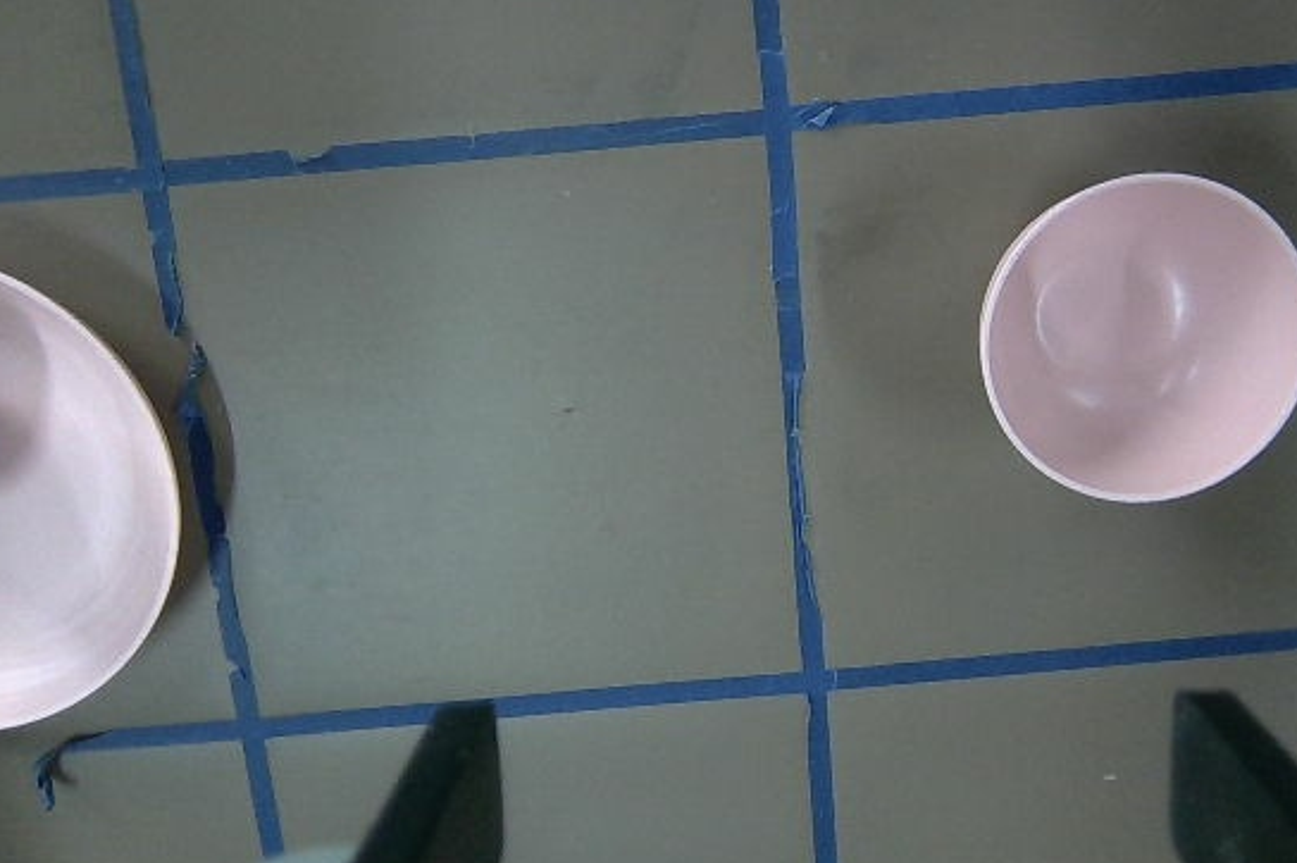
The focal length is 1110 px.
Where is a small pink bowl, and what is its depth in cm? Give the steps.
Pixel: (1147, 320)
Opposite edges: (1147, 175), (1147, 499)
Apparent size = 499 - 175 = 324 px
Physical size ~ 11.7 cm
Distance = focal length * physical size / apparent size = 1110 * 11.7 / 324 = 40.1 cm
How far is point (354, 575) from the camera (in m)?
0.456
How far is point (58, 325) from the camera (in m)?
0.412
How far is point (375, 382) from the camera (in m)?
0.440
